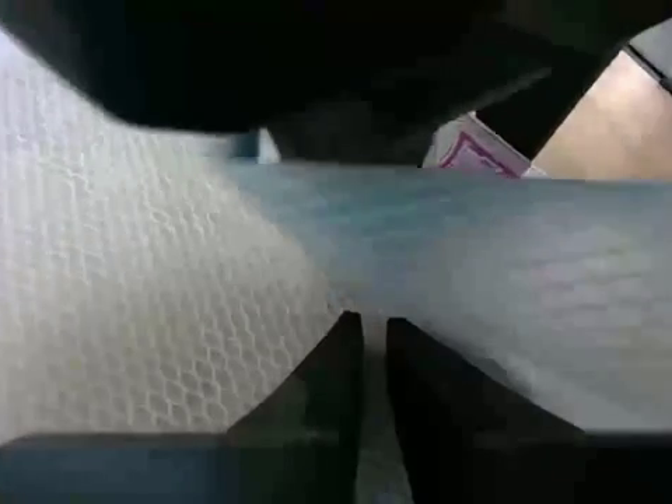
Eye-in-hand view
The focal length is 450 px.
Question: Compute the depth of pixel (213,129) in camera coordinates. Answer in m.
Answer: Roughly 0.047 m from the viewpoint.

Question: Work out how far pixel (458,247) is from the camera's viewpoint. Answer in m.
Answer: It's roughly 0.126 m from the lens.

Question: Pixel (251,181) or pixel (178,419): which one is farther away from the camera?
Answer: That's pixel (251,181).

